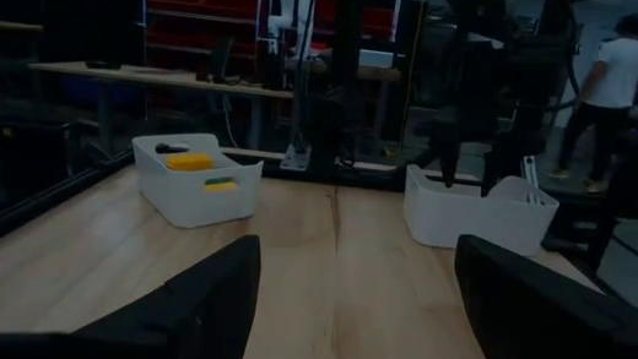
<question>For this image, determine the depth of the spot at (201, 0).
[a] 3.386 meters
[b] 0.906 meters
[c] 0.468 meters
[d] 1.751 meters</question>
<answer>[a]</answer>
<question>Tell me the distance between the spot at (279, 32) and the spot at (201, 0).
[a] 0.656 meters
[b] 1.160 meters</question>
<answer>[b]</answer>
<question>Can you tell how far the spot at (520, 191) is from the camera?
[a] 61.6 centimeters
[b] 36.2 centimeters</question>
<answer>[a]</answer>
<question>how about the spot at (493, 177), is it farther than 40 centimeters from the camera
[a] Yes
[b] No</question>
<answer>[a]</answer>
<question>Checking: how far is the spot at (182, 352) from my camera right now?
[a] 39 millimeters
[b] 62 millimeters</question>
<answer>[b]</answer>
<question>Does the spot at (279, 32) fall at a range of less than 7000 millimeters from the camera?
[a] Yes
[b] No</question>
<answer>[a]</answer>
